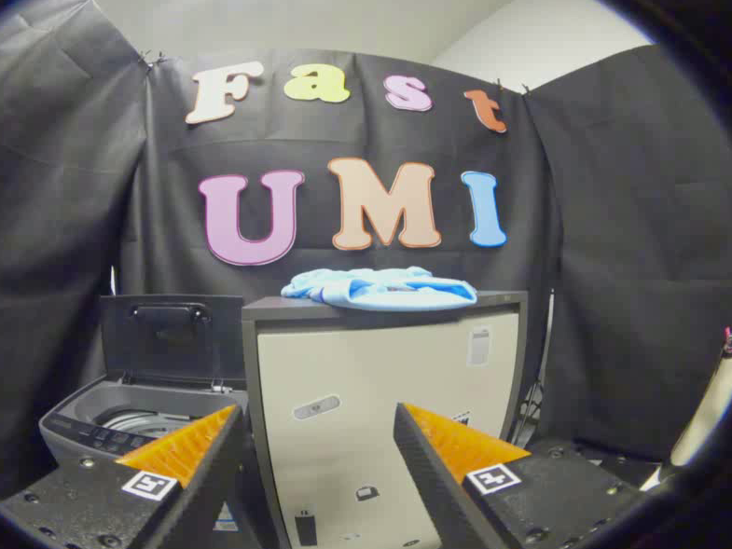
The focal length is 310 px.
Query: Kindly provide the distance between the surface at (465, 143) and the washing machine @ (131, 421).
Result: roughly 134.6 centimeters
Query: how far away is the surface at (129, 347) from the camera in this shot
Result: It's 50.3 centimeters away.
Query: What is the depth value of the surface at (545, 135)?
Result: That's 107.5 centimeters.
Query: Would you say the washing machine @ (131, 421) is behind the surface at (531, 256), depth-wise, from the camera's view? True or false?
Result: false
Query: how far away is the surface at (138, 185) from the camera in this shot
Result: 67.9 centimeters from the camera.
